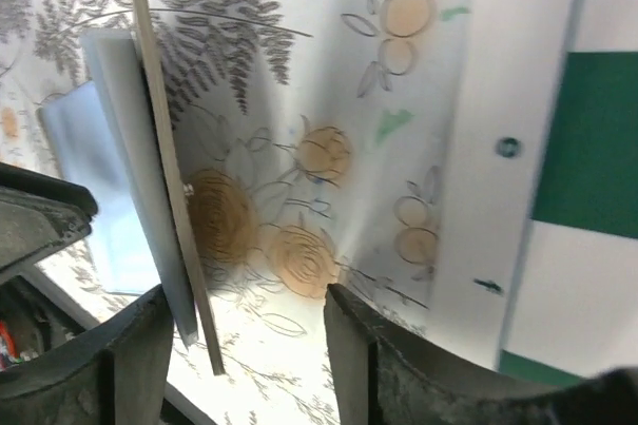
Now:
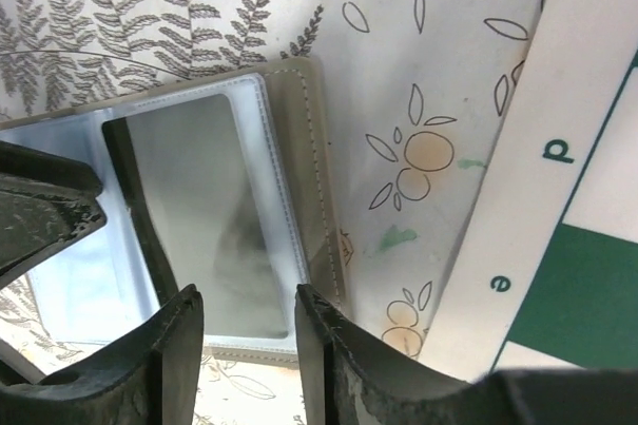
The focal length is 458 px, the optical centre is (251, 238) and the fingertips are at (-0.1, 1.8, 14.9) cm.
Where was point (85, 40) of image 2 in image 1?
[104, 3]
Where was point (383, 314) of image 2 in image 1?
[392, 217]
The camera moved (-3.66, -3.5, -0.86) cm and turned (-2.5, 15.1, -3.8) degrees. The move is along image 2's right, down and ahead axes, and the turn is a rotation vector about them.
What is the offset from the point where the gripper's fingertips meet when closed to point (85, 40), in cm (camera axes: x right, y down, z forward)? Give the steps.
Match in image 1: (104, 3)
Lens distortion: small
Without the rotation = (104, 3) rotated by (2.5, -15.1, 3.8) degrees = (-31, -71)
Shift in x = -31 - 85 = -116 px
Pixels from centre = -31 - 251 = -282 px
Depth = (focal length * move right - pixels from centre * move ahead) / shift = (458 * (-3.66) - (-282) * (-0.86)) / (-116) = (-1676.28 - 242.52) / (-116) = -1918.8 / (-116) = 16.5 cm
Right of the camera = (x - centre x) * depth / focal length = (85 - 251) * 16.5 / 458 = -6.0 cm
Down from the camera = (y - centre y) * depth / focal length = (40 - 238) * 16.5 / 458 = -7.1 cm
From the fingertips = (right, down, depth) - fingertips = (-6.0, -7.1, 16.5) - (-0.1, 1.8, 14.9) = (-5.9, -8.9, 1.6) cm
Between the fingers? no
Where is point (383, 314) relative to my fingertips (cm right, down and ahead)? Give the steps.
Match in image 1: (392, 217)
Lens distortion: small
Without the rotation = (392, 217) rotated by (2.5, -15.1, 3.8) degrees = (269, 203)
Shift in x = 269 - 383 = -114 px
Pixels from centre = 269 - 251 = 18 px
Depth = (focal length * move right - pixels from centre * move ahead) / shift = (458 * (-3.66) - 18 * (-0.86)) / (-114) = (-1676.28 - (-15.48)) / (-114) = -1660.8 / (-114) = 14.6 cm
Right of the camera = (x - centre x) * depth / focal length = (383 - 251) * 14.6 / 458 = 4.2 cm
Down from the camera = (y - centre y) * depth / focal length = (314 - 238) * 14.6 / 458 = 2.4 cm
From the fingertips = (right, down, depth) - fingertips = (4.2, 2.4, 14.6) - (-0.1, 1.8, 14.9) = (4.3, 0.6, -0.3) cm
Between the fingers? maybe
